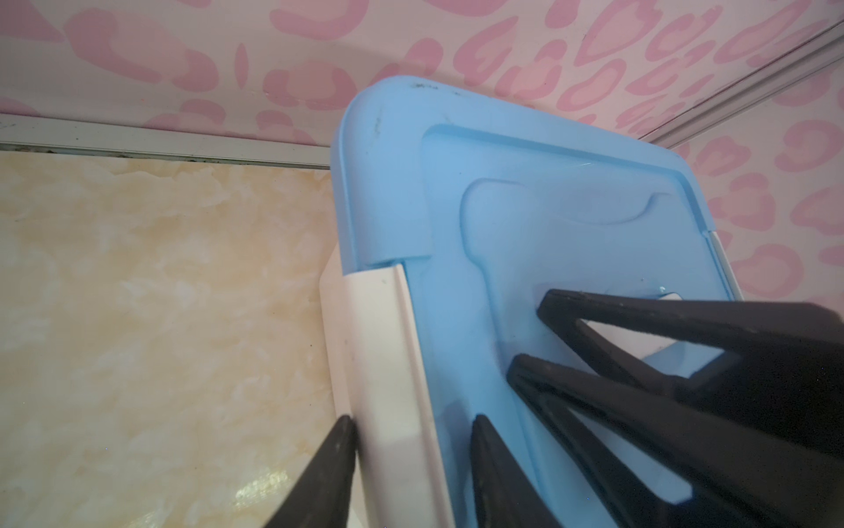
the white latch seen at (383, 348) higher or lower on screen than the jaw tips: higher
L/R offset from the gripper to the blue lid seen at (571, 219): right by 89 millimeters
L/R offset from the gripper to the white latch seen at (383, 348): left by 7 millimeters
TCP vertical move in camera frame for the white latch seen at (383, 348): up
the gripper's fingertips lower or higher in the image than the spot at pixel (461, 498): higher
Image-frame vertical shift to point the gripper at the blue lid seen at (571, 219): up
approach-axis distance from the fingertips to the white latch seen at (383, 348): 6 millimeters
